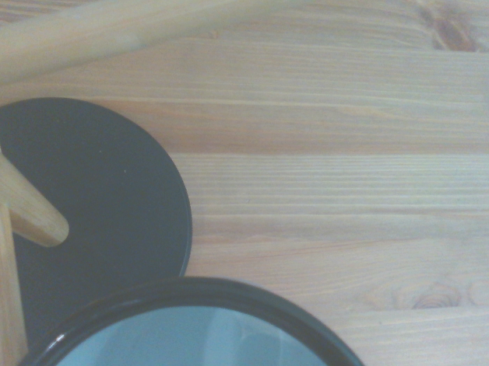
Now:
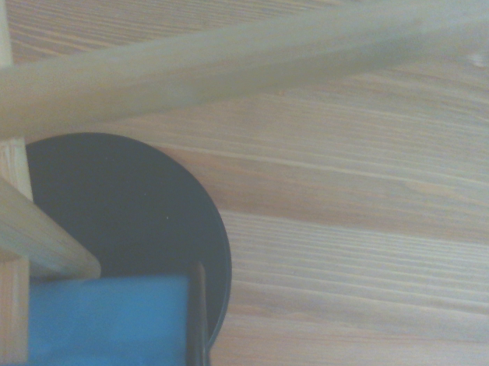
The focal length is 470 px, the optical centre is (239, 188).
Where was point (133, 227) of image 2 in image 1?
[93, 178]
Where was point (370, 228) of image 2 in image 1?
[311, 152]
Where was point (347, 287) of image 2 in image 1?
[297, 207]
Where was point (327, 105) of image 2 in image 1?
[259, 43]
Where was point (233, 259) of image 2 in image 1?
[192, 197]
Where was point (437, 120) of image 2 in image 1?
[360, 48]
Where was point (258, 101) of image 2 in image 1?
[195, 46]
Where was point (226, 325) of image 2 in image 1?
[193, 255]
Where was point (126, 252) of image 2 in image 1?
[90, 203]
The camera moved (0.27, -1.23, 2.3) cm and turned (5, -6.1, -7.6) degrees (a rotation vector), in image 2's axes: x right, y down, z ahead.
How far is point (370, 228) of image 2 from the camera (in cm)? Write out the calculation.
In image 1: (311, 152)
Lens distortion: small
With the camera's turn undone = (311, 152) rotated by (-5, 6.1, 7.6) degrees = (364, 206)
Disparity in y = 206 − 228 = -22 px
Pixels from centre = 206 − 188 = 18 px
Depth = (focal length × move down − pixels from centre × move ahead) / disparity = (470 × (-1.23) − 18 × 2.3) / (-22) = (-578.1 − 41.4) / (-22) = -619.5 / (-22) = 28.2 cm
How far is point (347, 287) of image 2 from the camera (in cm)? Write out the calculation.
In image 1: (297, 207)
Lens distortion: small
With the camera's turn undone = (297, 207) rotated by (-5, 6.1, 7.6) degrees = (343, 260)
Disparity in y = 260 − 287 = -27 px
Pixels from centre = 260 − 188 = 72 px
Depth = (focal length × move down − pixels from centre × move ahead) / disparity = (470 × (-1.23) − 72 × 2.3) / (-27) = (-578.1 − 165.6) / (-27) = -743.7 / (-27) = 27.5 cm
